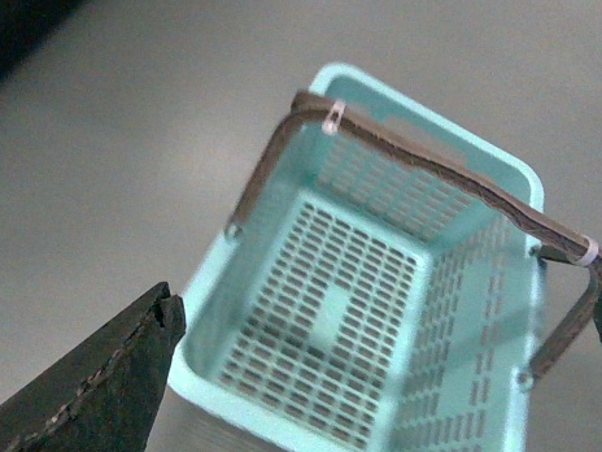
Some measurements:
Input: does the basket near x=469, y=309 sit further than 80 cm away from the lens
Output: no
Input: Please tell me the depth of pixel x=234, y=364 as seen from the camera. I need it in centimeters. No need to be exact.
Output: about 57 cm
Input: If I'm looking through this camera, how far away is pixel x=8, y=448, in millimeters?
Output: about 65 mm
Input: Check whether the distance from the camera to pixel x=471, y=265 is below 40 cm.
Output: no
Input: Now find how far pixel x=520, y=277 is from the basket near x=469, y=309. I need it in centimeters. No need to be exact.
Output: about 9 cm
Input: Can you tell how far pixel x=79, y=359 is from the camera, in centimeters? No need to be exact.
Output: about 8 cm
